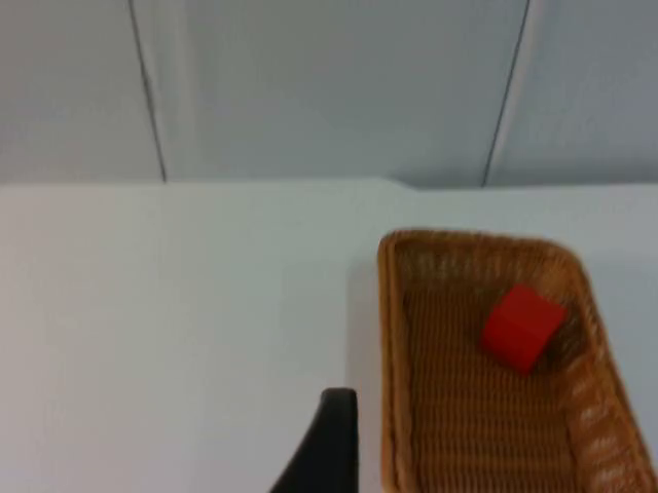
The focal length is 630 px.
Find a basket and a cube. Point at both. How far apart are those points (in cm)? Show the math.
Basket: at (471, 425), depth ≈ 50.5 cm
Cube: at (521, 324), depth ≈ 51.4 cm
Offset in the image plane ≈ 9.1 cm
Depth offset = 51.4 − 50.5 = 0.9 cm
Straight-line distance = √(offset in the image plane² + depth offset²) = √(9.1² + 0.9²) = 9.1 cm
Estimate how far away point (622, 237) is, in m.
0.71
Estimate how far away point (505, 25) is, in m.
0.66
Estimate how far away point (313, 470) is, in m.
0.12
